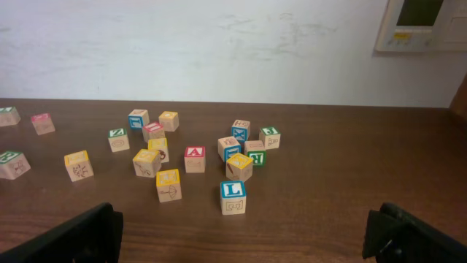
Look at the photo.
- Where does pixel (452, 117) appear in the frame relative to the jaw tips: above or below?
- Pixel (452, 117) appears above the jaw tips in the frame.
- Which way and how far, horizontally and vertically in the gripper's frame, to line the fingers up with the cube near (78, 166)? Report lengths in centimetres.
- To center the cube near (78, 166) on the tool axis, the gripper moves 23.3 cm left and 12.6 cm down.
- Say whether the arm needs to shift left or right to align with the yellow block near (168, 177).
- The lateral correction needed for the yellow block near (168, 177) is to the left.
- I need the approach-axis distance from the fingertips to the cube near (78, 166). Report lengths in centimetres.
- Along the gripper's pointing direction, the cube near (78, 166) lies ahead of the fingertips by 22.7 cm.
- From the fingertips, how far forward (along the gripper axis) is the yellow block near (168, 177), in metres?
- In the gripper's forward direction, the gap from the tips to the yellow block near (168, 177) measures 0.194 m.
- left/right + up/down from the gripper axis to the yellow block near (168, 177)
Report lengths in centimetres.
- In the gripper's frame, pointing the fingers straight at the yellow block near (168, 177) calls for a shift of 8.7 cm left and 12.1 cm down.
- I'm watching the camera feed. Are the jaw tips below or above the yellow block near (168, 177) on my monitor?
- The jaw tips appear below the yellow block near (168, 177) in the image.
